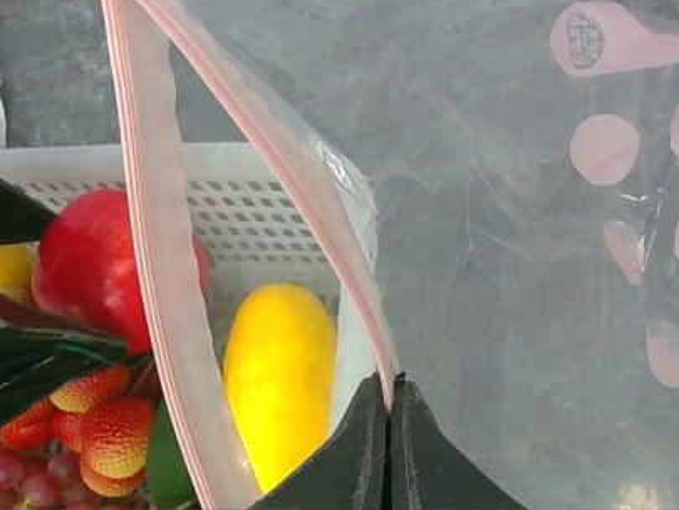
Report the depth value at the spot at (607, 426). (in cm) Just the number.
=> 31.4
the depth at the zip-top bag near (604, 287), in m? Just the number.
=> 0.333
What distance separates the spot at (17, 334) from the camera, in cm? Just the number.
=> 24.8
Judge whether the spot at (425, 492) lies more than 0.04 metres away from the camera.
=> Yes.
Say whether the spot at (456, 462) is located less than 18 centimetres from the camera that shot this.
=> Yes.
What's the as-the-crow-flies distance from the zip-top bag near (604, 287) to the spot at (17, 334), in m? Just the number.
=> 0.270
